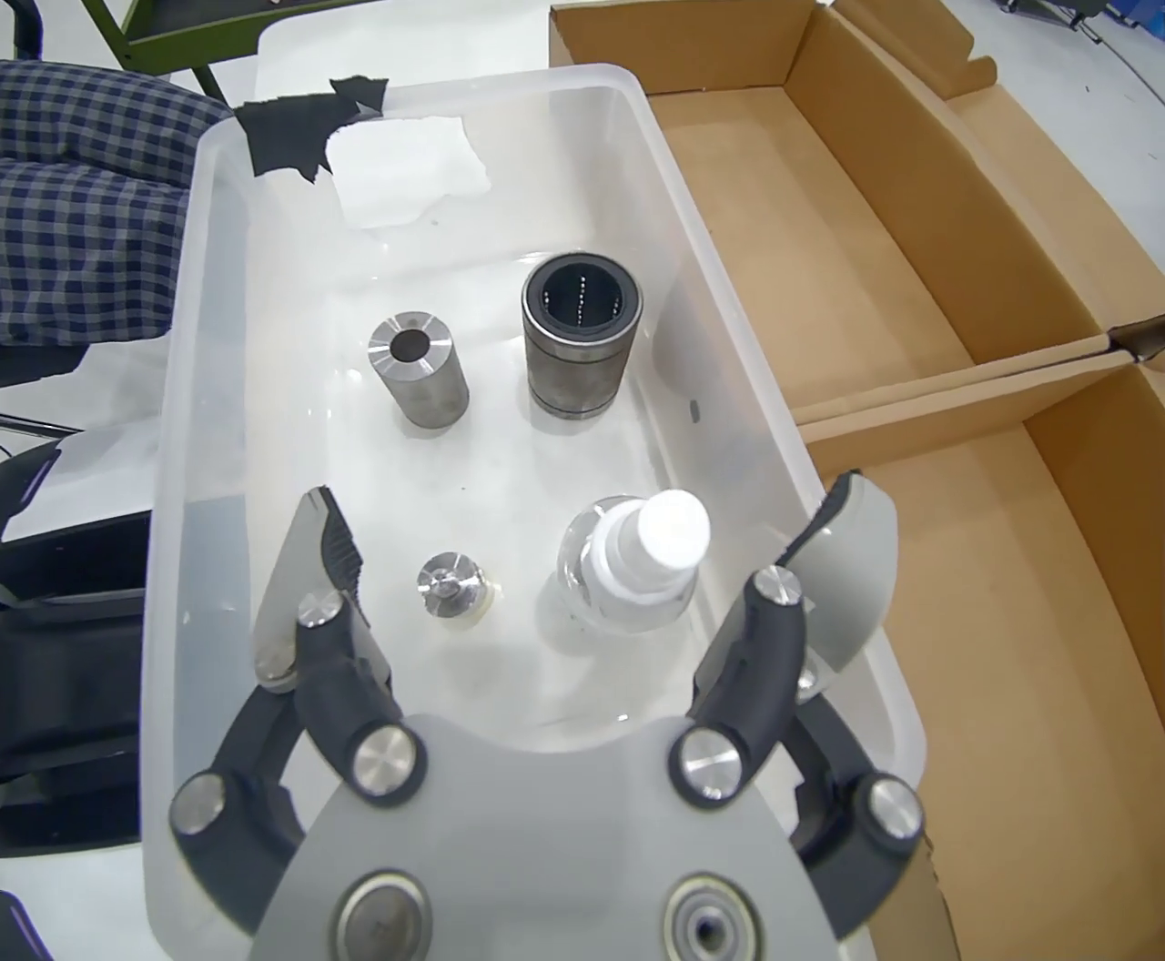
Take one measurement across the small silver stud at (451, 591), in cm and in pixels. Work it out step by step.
Actual size ≈ 2.4 cm
Edges: (427, 611), (479, 569)
Apparent size = sqrt((479 - 427)^2 + (611 - 569)^2) = 67 px
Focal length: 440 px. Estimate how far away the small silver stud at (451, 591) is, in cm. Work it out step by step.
Distance from the camera = focal length * actual size / apparent size = 440 * 2.4 / 67 = 15.8 cm
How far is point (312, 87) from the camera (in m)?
0.337
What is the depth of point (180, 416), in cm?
13.2
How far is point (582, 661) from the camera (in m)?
0.200
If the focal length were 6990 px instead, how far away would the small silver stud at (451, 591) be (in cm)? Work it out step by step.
Distance from the camera = focal length * actual size / apparent size = 6990 * 2.4 / 67 = 250.4 cm
